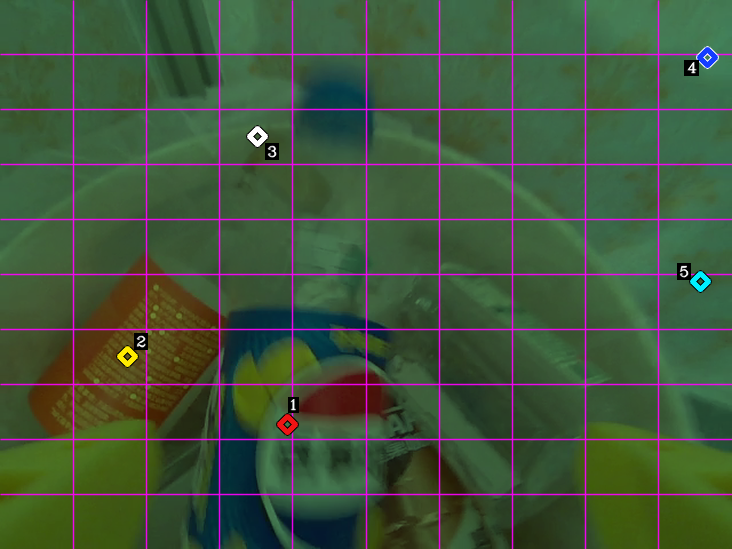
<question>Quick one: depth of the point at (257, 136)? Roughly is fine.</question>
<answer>Relative to the camera, the point at (257, 136) sits at a depth of 21 centimetres.</answer>
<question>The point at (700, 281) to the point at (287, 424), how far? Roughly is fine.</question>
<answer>The Euclidean distance from the point at (700, 281) to the point at (287, 424) measures 38 centimetres.</answer>
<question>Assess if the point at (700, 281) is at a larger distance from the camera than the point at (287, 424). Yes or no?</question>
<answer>Yes</answer>
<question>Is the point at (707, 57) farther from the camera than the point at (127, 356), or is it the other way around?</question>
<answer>Of the point at (707, 57) and the point at (127, 356), the one farther from the camera is the point at (707, 57).</answer>
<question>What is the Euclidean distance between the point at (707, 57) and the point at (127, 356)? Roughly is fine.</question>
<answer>The point at (127, 356) lies at a distance from the point at (707, 57) of about 31 centimetres.</answer>
